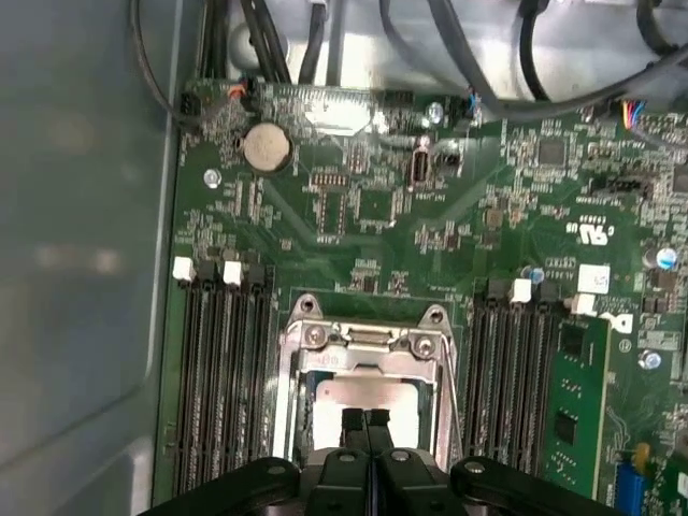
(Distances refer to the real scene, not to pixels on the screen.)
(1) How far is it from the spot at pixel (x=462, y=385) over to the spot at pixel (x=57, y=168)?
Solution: 16.6 centimeters
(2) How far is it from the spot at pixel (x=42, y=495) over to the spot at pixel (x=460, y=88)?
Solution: 21.8 centimeters
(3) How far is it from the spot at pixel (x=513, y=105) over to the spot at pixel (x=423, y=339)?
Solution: 10.2 centimeters
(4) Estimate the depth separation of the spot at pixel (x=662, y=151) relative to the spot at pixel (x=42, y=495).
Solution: 5.8 centimeters
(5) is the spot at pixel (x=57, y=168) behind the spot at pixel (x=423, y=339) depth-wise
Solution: No
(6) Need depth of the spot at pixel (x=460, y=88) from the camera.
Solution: 19.6 centimeters
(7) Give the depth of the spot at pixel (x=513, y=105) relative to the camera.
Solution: 17.2 centimeters
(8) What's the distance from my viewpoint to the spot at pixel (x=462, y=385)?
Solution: 18.2 centimeters
